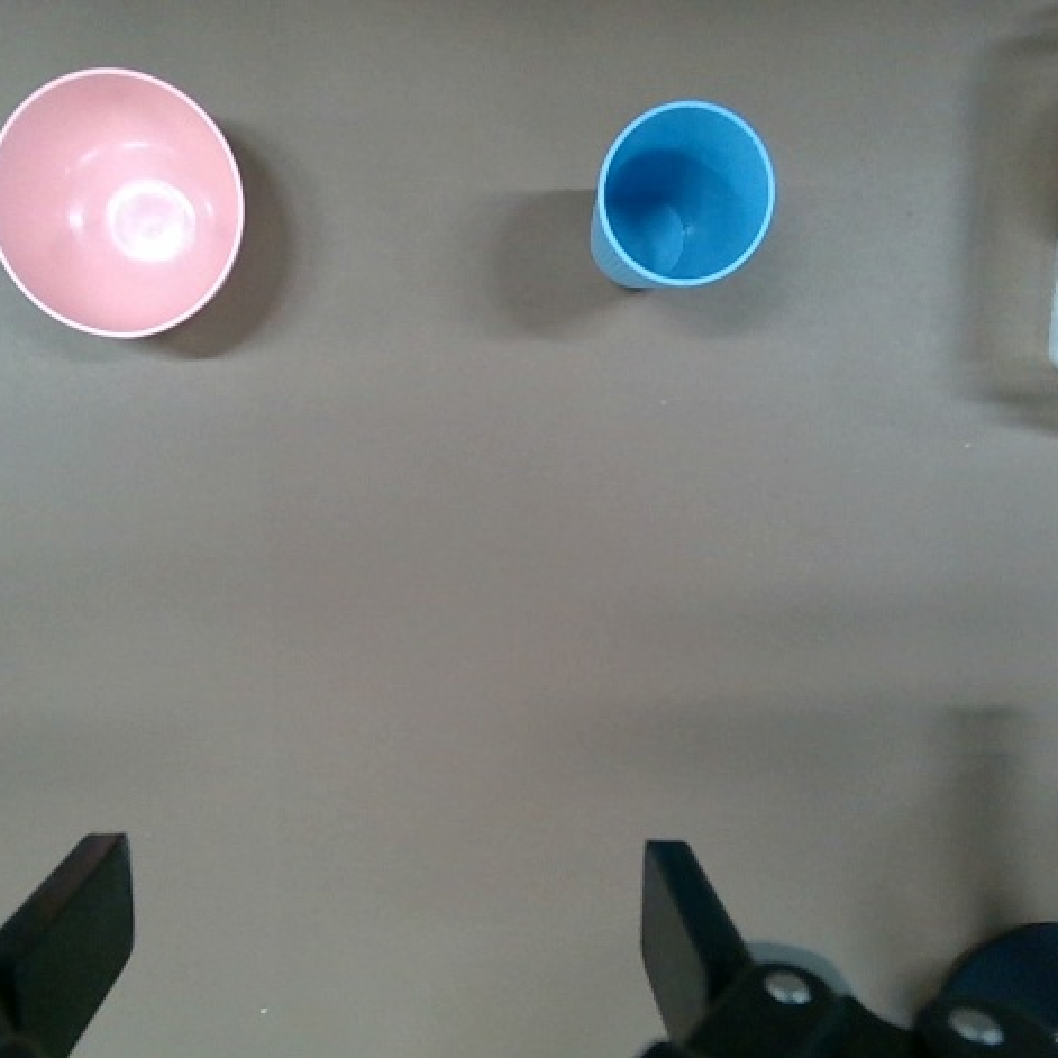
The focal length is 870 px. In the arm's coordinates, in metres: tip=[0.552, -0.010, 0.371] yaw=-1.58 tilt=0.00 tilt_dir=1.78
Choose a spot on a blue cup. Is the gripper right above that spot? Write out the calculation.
Blue cup: pixel (688, 180)
Going straight down, the gripper lands at: (431, 569)
Gap right in the picture ≈ 0.142 m
Gap up in the picture ≈ 0.215 m
Picture right, in the arm's axes = (cos(yaw), sin(yaw)) = (cos(-1.58), sin(-1.58)) = (-0.009, -1.000)
Picture up, in the arm's axes = (-sin(yaw), cos(yaw)) = (1.000, -0.009)
Move = gap right × picture right + gap up × picture up = 0.142 × (-0.009, -1.000) + 0.215 × (1.000, -0.009) = (0.214, -0.144) m
Target = tip + move = (0.552, -0.010) + (0.214, -0.144) = (0.766, -0.154) m
Length of the move = √(0.214² + (-0.144)²) = 0.258 m
Lined up (within 0.02 m)? 0.258 ≥ 0.02, so no
